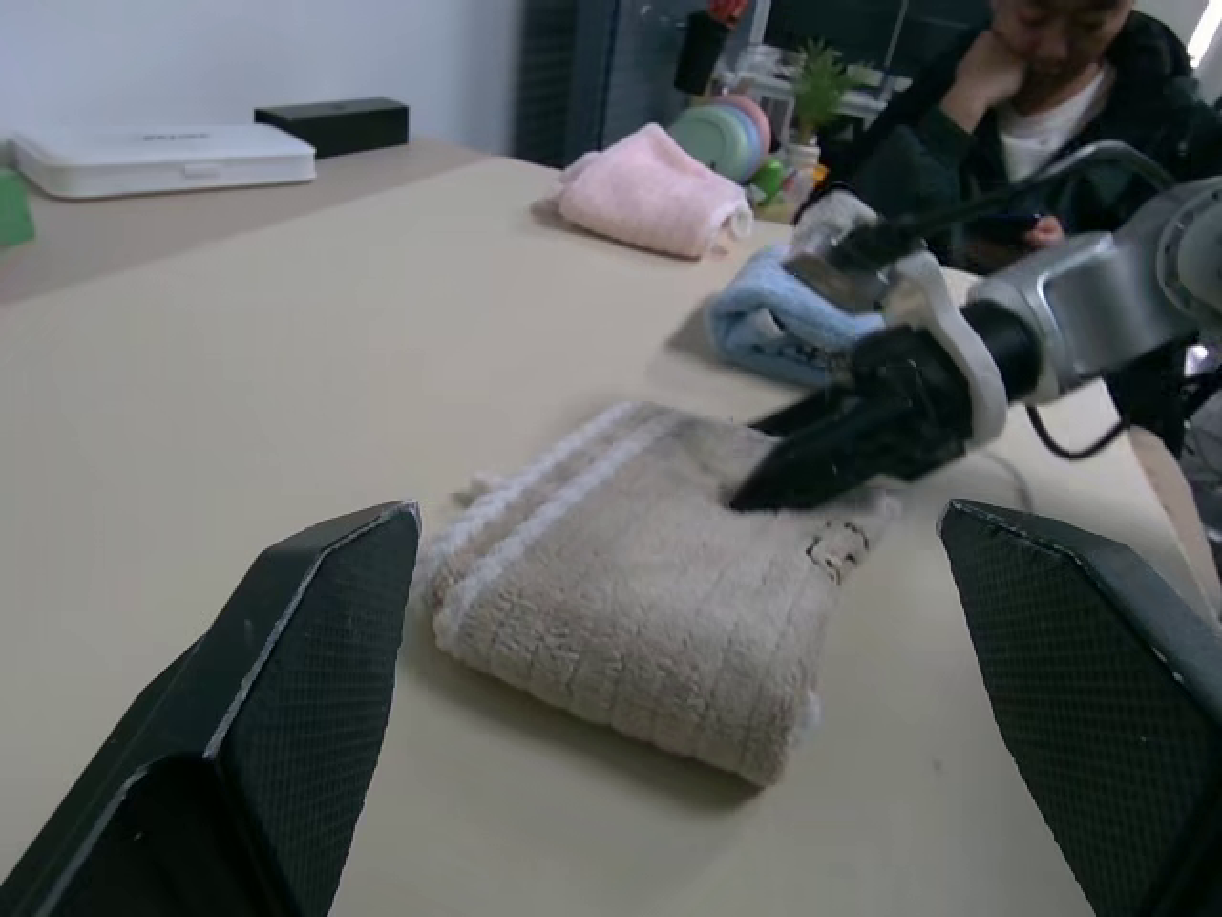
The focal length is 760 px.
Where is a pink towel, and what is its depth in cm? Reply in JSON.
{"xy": [638, 191], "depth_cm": 61.7}
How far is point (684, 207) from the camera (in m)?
0.608
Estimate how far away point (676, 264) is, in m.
0.599
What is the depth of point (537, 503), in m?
0.260
